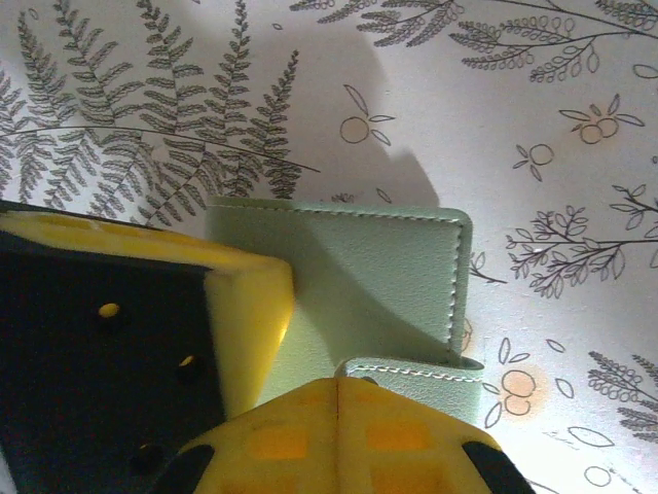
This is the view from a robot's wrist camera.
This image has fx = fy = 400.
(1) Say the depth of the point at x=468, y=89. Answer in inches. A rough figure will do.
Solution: 4
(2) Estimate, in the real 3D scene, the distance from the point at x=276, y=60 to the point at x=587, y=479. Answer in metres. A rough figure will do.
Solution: 0.15
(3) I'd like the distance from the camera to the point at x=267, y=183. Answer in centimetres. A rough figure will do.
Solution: 13
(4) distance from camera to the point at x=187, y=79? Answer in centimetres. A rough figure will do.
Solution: 13
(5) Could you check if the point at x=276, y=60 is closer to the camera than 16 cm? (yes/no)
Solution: yes
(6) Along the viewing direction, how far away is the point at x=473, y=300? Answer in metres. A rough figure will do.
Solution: 0.11
